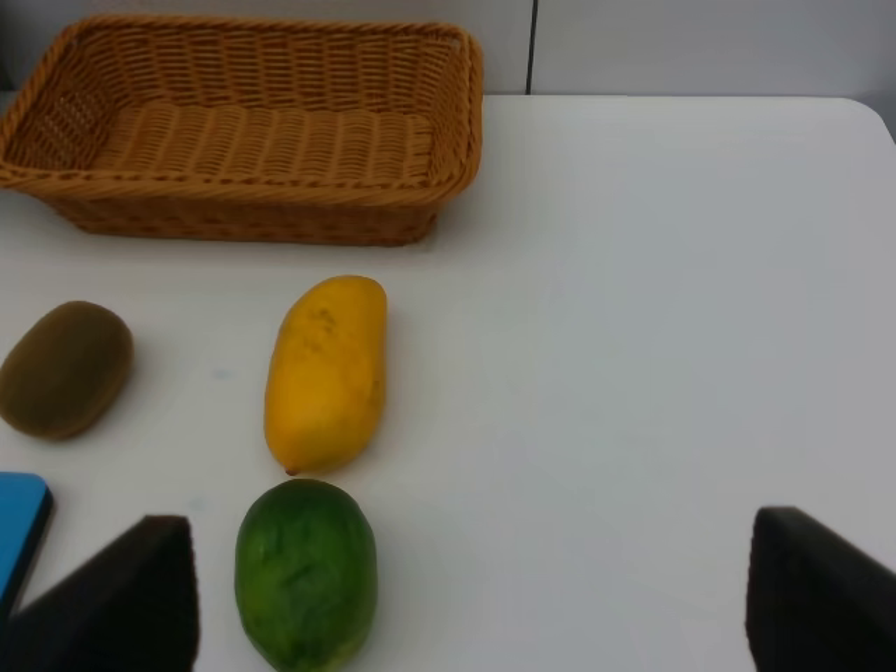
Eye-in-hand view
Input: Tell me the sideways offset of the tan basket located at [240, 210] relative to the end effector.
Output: left by 121mm
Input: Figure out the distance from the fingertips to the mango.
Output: approx. 294mm
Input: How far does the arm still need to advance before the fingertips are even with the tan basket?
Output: approx. 381mm
